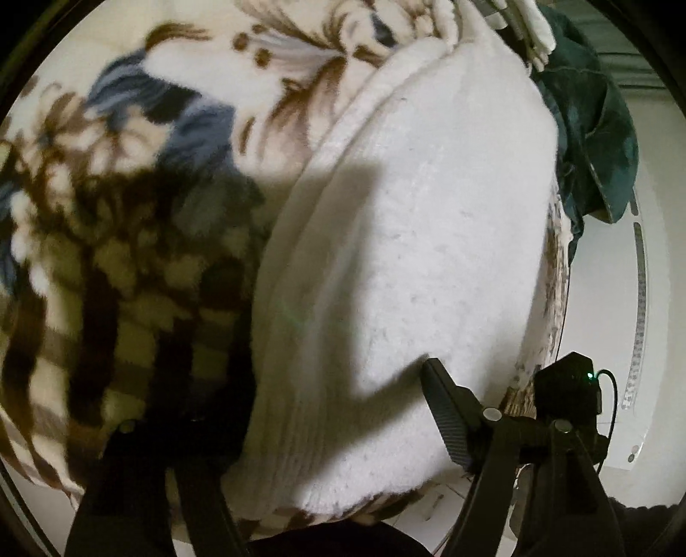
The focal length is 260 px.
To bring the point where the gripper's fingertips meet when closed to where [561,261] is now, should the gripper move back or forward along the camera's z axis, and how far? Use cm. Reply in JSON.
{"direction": "forward", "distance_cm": 35.7}

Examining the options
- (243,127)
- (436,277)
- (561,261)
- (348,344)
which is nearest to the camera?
(243,127)

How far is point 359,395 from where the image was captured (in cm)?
10.3

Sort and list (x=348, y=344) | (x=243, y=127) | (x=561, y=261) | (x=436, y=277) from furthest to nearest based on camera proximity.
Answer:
(x=561, y=261) → (x=436, y=277) → (x=348, y=344) → (x=243, y=127)

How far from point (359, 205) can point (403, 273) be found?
0.110 feet

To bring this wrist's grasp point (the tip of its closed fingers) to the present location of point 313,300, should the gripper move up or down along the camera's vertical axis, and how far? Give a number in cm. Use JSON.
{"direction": "up", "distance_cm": 3.1}

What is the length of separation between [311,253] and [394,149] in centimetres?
5.6

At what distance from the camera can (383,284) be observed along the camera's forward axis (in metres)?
0.100

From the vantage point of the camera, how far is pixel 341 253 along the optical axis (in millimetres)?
89

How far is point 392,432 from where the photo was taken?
117 millimetres

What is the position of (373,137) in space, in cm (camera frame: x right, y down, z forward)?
(1.1, -6.0, 9.1)

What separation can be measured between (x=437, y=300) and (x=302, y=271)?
71 mm

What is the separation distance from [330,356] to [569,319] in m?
0.978

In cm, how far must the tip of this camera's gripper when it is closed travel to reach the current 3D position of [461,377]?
8.0

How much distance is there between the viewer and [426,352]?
0.404 ft

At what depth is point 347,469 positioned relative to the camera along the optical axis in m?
0.105

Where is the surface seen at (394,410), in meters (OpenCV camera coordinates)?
(0.024, 0.058, 0.115)

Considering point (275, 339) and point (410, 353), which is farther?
point (410, 353)

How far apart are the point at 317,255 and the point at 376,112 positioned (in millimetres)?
67

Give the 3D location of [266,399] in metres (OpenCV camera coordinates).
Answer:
(-0.027, 0.039, 0.084)

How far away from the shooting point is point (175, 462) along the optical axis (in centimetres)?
6.6

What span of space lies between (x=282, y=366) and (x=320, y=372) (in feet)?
0.050

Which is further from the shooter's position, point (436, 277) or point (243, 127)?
point (436, 277)

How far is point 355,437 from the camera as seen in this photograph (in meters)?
0.105

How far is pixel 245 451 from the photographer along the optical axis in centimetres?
8.2

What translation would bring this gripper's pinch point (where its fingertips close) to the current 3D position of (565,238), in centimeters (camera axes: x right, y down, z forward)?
(62.0, -17.8, 40.2)

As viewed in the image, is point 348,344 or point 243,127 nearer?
point 243,127
